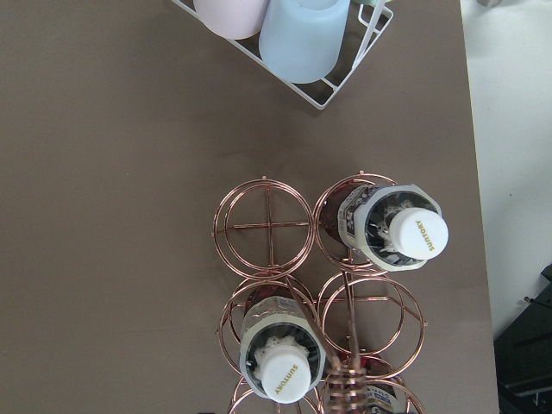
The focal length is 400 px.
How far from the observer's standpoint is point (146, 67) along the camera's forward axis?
0.470 m

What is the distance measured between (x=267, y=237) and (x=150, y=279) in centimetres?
14.5

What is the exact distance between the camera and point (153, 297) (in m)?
0.465

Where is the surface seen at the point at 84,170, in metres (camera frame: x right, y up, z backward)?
(-0.225, 0.046, -0.470)

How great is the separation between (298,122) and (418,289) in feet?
0.770

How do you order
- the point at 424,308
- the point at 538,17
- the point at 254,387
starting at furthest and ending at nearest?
the point at 538,17, the point at 424,308, the point at 254,387

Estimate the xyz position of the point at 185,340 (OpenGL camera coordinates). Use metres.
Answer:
(-0.106, -0.151, -0.463)

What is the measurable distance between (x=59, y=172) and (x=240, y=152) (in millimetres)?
214

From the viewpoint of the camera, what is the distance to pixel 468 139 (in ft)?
1.494

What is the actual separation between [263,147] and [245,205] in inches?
2.76

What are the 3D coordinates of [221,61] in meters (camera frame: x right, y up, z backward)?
(-0.064, 0.172, -0.467)

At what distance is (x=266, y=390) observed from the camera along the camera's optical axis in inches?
9.74

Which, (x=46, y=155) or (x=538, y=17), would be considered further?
(x=538, y=17)

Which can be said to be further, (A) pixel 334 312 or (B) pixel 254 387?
(A) pixel 334 312

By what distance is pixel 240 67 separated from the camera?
466mm

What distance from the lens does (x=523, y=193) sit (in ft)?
1.815

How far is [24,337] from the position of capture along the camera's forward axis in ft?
1.540

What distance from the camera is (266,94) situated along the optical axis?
0.465 metres

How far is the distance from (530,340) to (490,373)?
95 mm

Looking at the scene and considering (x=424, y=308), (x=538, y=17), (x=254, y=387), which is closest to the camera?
(x=254, y=387)

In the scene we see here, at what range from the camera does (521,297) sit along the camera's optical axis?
1.805 ft

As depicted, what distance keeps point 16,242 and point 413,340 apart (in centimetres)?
47.4
